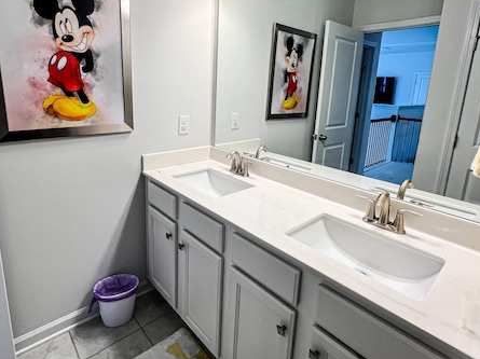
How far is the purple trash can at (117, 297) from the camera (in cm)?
162.0
